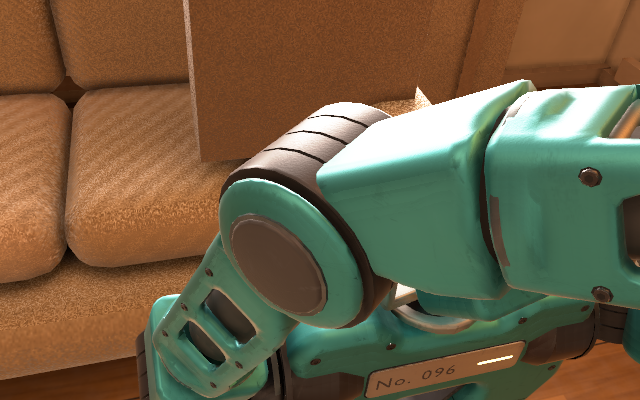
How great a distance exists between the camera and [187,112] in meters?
1.564

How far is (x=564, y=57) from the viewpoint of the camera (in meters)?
3.062

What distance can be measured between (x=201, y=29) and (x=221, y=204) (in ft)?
3.032

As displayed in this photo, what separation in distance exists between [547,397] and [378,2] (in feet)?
3.890

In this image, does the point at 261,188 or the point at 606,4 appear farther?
the point at 606,4

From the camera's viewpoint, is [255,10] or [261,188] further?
[255,10]

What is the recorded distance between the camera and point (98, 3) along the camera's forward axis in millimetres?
1469

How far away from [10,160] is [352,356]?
46.22 inches

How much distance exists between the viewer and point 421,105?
1.324 m

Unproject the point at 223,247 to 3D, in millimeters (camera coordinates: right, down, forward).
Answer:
(-46, 23, 277)

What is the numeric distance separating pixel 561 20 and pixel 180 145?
2273 mm

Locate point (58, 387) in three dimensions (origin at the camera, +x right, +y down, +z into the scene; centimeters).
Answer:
(-70.2, 50.3, 154.7)

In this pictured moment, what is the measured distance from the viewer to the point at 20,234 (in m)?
1.217

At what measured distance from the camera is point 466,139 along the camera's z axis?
176 mm

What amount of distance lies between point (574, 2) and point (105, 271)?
2586 millimetres

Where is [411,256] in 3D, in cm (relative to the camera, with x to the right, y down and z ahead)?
(3.3, 2.0, 20.7)

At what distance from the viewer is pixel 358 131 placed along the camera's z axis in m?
0.248

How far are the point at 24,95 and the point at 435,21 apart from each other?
62.86 inches

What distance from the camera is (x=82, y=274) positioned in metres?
1.334

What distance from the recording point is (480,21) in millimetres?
2424

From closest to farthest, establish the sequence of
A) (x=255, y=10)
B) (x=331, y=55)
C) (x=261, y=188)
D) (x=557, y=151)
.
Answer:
(x=557, y=151), (x=261, y=188), (x=255, y=10), (x=331, y=55)

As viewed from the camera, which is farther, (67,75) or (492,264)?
(67,75)

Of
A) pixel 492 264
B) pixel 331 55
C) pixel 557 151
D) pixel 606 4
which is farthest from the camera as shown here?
pixel 606 4
